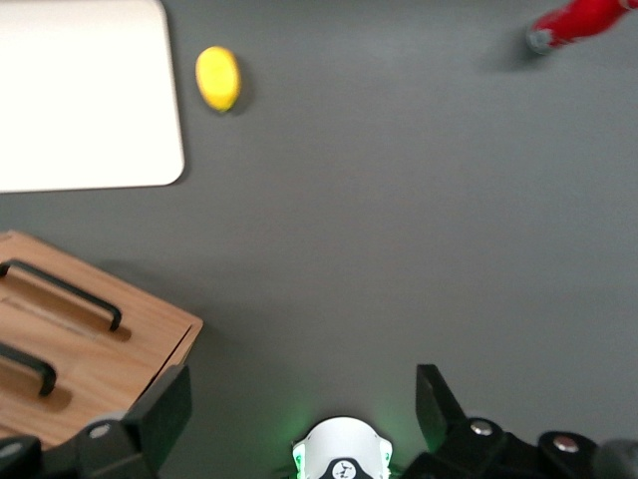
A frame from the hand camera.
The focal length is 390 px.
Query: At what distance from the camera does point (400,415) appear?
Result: Point (400,415) sits about 73.3 centimeters away.
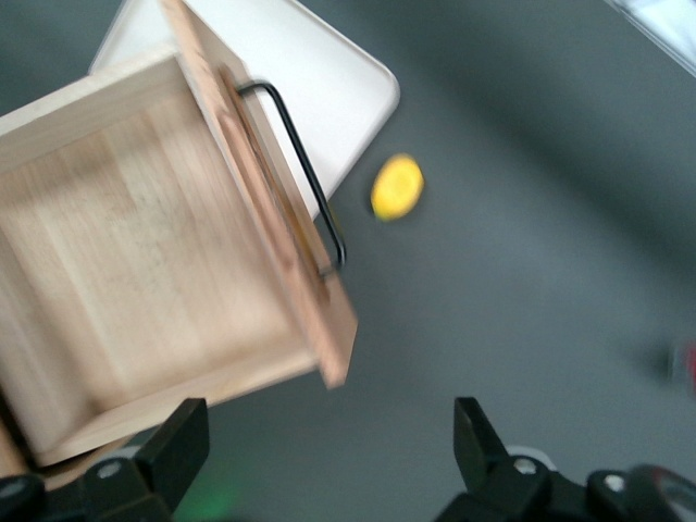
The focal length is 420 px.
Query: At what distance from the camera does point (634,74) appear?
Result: Point (634,74) sits about 53.5 centimeters away.
